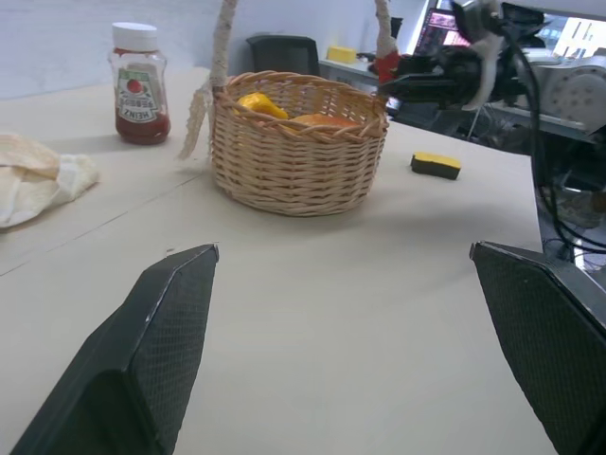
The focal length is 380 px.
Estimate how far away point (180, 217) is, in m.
0.35
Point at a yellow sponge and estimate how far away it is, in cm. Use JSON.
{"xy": [436, 165], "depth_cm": 54.2}
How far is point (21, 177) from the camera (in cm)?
34.2
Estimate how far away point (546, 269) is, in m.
0.07
